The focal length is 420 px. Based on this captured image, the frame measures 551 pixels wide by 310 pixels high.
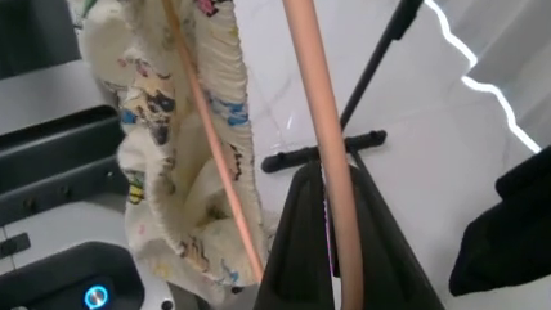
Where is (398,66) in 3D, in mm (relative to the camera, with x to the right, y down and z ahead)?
(440, -317, 1497)

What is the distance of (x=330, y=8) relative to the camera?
5.136 ft

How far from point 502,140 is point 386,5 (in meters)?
0.675

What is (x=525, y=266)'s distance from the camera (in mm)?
552

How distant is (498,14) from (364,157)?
696 millimetres

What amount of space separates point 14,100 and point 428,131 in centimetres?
126.2

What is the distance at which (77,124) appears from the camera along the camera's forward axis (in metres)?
0.331

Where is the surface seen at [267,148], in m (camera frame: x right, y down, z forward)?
(-0.024, -0.018, 1.215)

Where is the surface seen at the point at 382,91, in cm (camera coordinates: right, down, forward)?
(36.5, -21.4, 142.0)

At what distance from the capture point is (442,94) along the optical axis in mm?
1469

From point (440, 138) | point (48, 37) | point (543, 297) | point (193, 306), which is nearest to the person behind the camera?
point (193, 306)

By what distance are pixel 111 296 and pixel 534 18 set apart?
4.797 feet

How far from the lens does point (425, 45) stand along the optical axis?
157.9 cm

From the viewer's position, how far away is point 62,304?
286mm

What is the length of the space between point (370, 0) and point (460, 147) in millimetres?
678

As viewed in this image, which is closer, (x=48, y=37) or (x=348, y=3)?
(x=48, y=37)

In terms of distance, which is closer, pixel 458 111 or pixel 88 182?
pixel 88 182

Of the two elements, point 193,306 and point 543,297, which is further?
point 543,297

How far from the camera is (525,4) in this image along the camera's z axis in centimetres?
129.6

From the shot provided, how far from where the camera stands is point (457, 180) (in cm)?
129.1

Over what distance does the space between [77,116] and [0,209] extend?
89mm

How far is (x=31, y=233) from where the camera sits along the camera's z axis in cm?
29.2

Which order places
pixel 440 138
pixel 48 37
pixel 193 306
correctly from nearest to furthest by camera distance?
pixel 193 306 → pixel 48 37 → pixel 440 138
